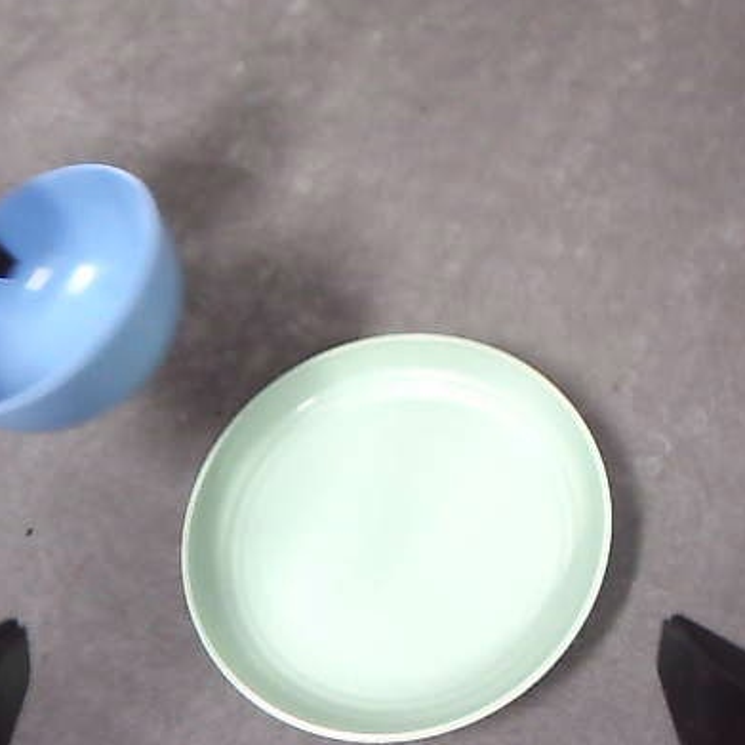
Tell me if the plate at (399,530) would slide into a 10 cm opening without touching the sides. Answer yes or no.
no

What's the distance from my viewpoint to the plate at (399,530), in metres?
roughly 0.414 m

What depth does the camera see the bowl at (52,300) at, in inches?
roughly 17.1 in

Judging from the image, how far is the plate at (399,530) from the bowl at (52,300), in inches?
roughly 8.2 in

